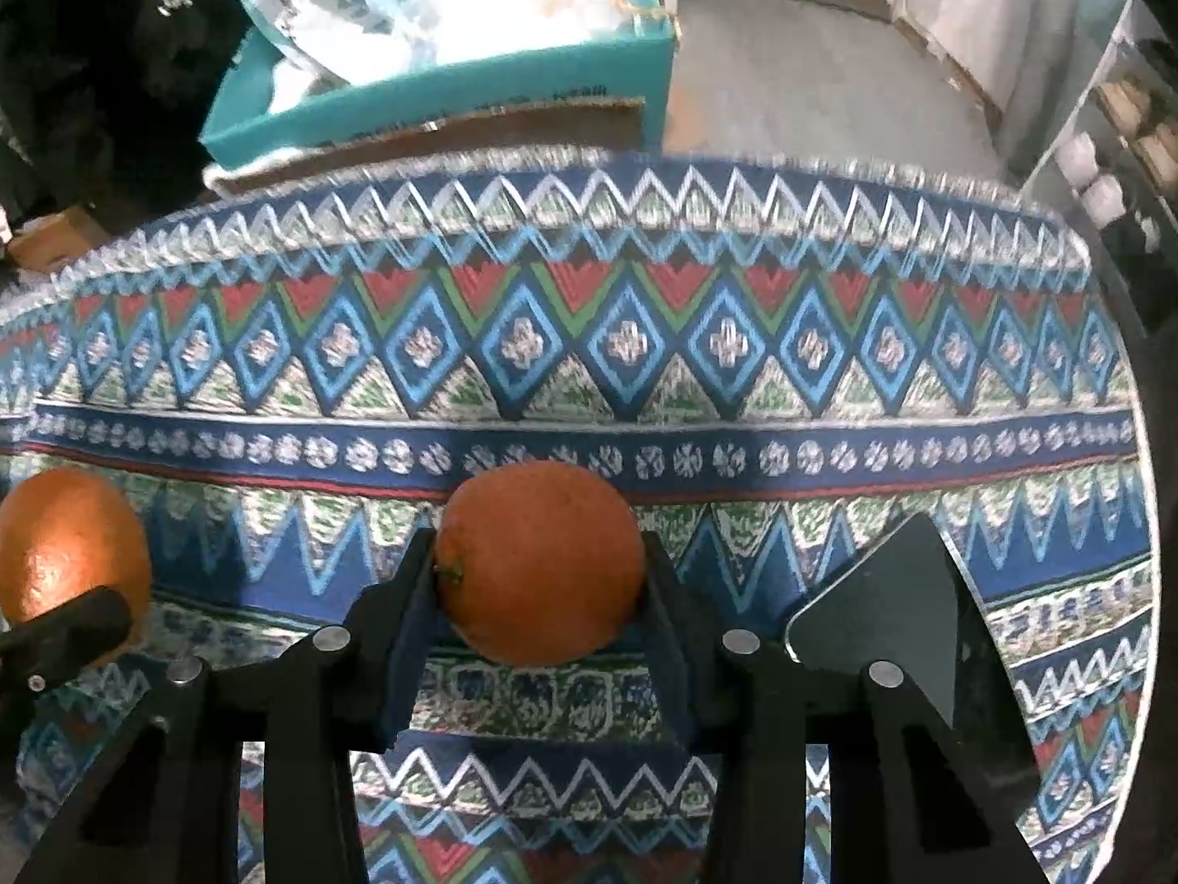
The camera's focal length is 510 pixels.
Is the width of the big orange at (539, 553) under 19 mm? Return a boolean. False
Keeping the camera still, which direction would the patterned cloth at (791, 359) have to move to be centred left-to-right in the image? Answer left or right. Left
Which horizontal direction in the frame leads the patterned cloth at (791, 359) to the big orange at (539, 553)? Left
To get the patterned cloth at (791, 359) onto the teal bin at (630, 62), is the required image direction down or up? Up
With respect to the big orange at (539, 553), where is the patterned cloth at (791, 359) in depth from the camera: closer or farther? Farther
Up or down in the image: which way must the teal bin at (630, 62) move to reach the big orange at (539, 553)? Down
